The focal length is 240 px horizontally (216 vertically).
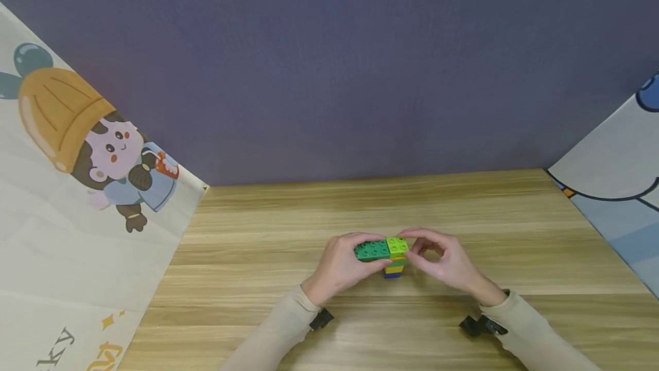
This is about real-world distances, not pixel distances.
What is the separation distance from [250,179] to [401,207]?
460mm

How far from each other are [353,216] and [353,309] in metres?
0.24

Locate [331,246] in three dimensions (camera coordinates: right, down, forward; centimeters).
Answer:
(0.8, 11.2, 39.9)

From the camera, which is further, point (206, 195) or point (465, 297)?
point (206, 195)

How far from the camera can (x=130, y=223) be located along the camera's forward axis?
499mm

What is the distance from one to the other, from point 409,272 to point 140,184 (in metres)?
0.63

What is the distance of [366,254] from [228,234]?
402mm

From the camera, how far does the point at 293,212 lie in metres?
0.66

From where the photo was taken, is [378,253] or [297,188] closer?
[378,253]

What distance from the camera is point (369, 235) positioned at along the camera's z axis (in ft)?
1.37

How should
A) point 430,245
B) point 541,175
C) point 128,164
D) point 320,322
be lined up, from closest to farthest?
1. point 320,322
2. point 430,245
3. point 128,164
4. point 541,175

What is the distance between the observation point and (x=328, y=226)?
2.030ft

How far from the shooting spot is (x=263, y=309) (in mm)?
502

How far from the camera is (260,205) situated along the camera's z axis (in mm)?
697

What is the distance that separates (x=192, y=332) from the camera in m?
0.48

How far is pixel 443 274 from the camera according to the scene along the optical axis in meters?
0.36

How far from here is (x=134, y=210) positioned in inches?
20.23

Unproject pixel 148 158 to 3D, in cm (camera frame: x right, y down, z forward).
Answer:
(-42.4, -7.3, 57.2)

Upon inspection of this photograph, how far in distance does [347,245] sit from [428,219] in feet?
1.00

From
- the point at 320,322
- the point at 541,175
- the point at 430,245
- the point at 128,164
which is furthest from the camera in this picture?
the point at 541,175

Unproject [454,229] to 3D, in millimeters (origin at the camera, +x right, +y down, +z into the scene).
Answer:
(302, 115, 570)

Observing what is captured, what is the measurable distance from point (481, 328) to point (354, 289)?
228 millimetres

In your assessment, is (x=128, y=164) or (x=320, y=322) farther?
(x=128, y=164)
